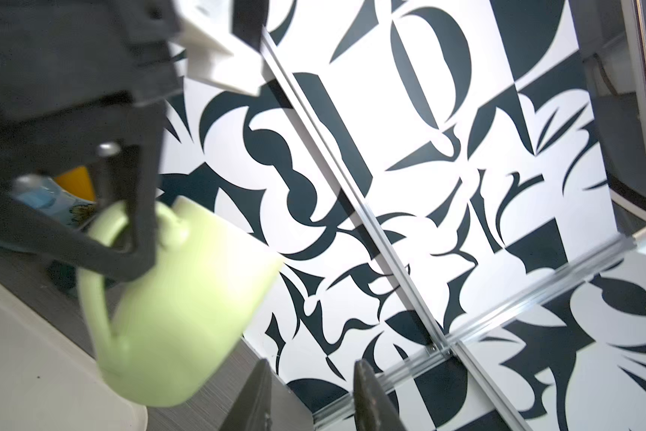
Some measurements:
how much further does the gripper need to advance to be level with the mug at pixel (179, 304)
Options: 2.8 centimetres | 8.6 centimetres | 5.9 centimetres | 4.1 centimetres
4.1 centimetres

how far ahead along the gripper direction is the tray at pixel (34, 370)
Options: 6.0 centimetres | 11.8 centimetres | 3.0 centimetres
11.8 centimetres

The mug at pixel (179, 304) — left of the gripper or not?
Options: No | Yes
Yes

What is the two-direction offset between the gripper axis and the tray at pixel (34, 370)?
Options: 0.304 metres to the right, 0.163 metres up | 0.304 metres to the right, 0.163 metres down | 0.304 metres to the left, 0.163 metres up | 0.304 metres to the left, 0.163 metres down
0.304 metres to the left, 0.163 metres down

